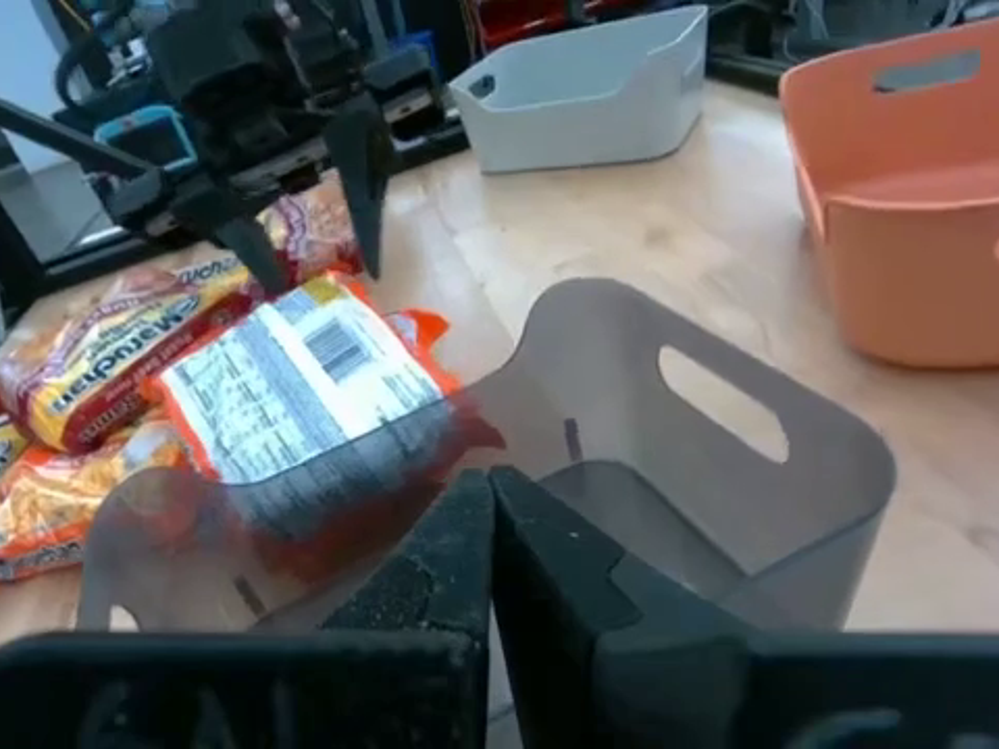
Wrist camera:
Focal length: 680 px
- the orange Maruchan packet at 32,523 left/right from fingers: left: 19 centimeters
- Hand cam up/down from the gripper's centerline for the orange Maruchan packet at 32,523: down
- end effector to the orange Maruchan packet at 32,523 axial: 17 centimeters
